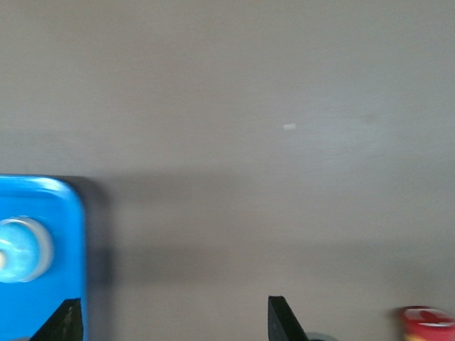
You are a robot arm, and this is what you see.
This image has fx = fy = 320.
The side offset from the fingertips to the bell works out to 15.5 centimetres left.
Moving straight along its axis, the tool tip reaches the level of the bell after 12.5 centimetres.
